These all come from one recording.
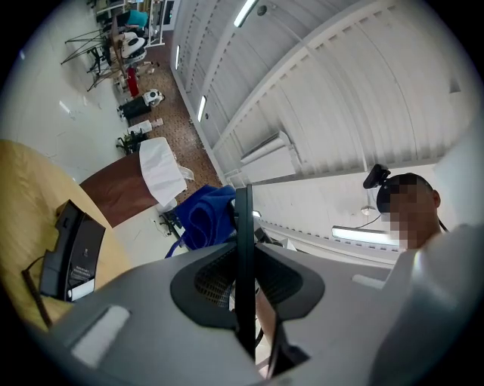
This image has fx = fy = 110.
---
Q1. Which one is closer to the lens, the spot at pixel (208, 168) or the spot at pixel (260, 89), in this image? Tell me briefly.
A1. The spot at pixel (260, 89) is the nearer one.

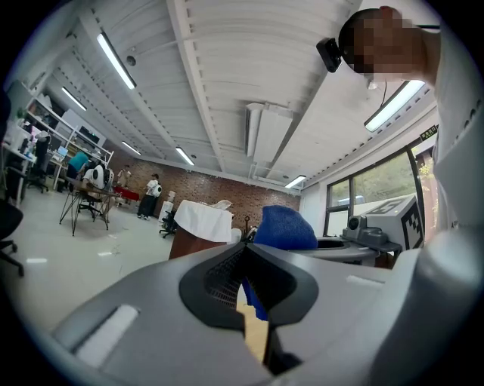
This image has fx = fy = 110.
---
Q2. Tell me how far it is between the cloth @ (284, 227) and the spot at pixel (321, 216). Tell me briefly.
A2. They're about 3.83 metres apart.

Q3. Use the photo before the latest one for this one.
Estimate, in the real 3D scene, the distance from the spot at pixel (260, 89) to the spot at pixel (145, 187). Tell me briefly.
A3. About 2.21 metres apart.

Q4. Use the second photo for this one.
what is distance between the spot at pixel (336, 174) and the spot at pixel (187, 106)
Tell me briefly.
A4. About 4.03 metres apart.

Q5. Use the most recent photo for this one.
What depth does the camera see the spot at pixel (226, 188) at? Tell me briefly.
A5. 4.46 metres, roughly.

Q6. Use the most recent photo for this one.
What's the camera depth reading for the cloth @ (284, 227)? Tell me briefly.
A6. That's 0.12 metres.

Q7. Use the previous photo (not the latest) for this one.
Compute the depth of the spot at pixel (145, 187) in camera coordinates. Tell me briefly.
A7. 0.62 metres.

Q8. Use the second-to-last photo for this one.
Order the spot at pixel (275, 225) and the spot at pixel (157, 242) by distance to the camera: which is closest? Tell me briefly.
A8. The spot at pixel (157, 242), I think.

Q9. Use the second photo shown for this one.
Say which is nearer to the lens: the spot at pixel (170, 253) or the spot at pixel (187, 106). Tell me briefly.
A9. The spot at pixel (170, 253), I think.

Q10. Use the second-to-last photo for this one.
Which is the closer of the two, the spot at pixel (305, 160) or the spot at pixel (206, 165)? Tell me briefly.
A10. The spot at pixel (305, 160) is closest.

